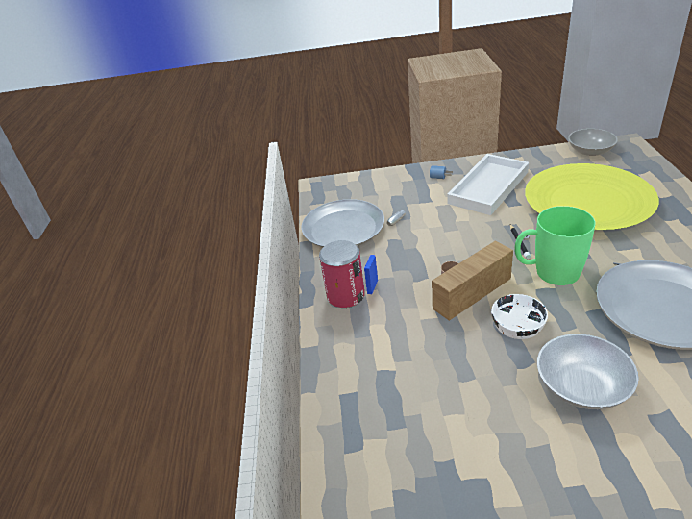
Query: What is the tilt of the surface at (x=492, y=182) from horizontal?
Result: 0°
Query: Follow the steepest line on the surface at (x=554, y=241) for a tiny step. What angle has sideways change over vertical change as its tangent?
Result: 1°
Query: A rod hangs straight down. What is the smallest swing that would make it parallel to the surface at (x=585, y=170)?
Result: 66°
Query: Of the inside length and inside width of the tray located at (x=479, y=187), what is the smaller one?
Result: 4 in
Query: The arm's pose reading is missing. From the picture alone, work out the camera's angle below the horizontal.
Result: 38°
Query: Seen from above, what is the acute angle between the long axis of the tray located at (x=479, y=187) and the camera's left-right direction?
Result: 54°
